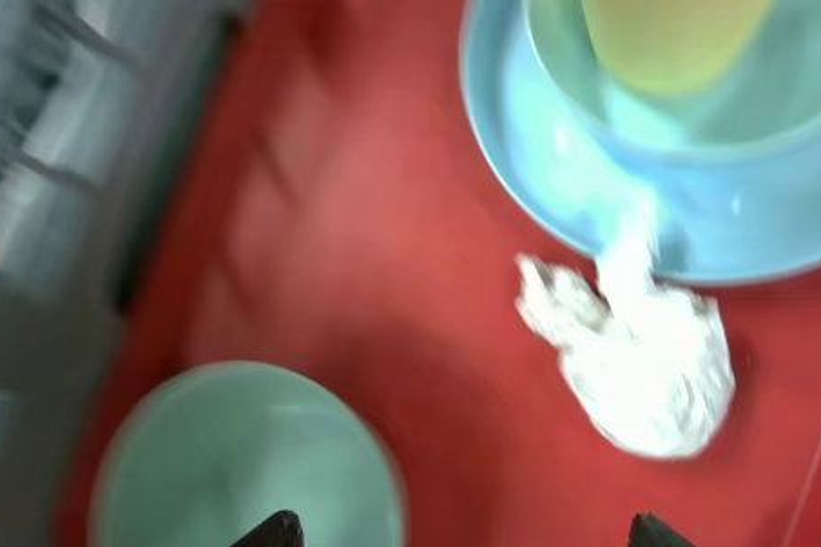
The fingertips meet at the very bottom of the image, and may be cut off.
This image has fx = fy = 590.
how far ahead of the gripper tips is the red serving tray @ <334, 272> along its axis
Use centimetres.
17.4 centimetres.
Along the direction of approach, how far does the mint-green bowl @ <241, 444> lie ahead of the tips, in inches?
5.1 inches.
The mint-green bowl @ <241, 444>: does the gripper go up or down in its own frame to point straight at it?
Down.
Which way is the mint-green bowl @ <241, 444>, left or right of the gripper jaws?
Left.
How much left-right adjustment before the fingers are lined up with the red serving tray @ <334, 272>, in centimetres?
Left 5.8 centimetres.
